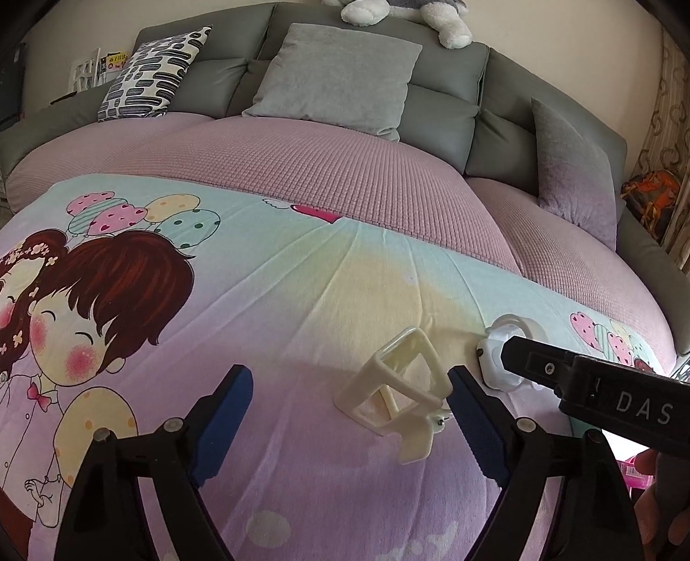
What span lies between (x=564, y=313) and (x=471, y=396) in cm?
25.7

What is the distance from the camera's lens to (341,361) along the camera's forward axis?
14.9 cm

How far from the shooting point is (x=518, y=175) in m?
0.682

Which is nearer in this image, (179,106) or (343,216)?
(343,216)

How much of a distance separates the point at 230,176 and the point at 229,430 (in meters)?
0.323

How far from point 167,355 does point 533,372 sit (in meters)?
0.204

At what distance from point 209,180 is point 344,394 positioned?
310 millimetres

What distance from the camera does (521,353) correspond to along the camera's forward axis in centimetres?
13.6

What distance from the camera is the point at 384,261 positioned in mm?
228

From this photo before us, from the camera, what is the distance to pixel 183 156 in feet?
1.160

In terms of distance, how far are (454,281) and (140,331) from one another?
0.240 m

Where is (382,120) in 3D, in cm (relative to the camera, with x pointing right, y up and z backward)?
(9.2, 40.0, -60.3)

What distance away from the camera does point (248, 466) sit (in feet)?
0.318

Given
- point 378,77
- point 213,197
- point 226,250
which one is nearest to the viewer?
point 226,250

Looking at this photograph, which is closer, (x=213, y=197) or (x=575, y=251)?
(x=213, y=197)

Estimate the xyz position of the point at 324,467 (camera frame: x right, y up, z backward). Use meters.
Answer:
(-0.010, -0.085, -0.105)

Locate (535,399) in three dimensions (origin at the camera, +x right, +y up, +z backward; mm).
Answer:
(138, -84, -152)

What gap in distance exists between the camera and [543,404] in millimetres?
148

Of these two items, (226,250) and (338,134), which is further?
(338,134)

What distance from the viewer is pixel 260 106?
22.65 inches

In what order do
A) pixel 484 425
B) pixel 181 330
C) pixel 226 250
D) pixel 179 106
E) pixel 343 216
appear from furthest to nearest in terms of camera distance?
1. pixel 179 106
2. pixel 343 216
3. pixel 226 250
4. pixel 181 330
5. pixel 484 425

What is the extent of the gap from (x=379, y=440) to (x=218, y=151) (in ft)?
1.456

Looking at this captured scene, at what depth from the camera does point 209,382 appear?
121 millimetres
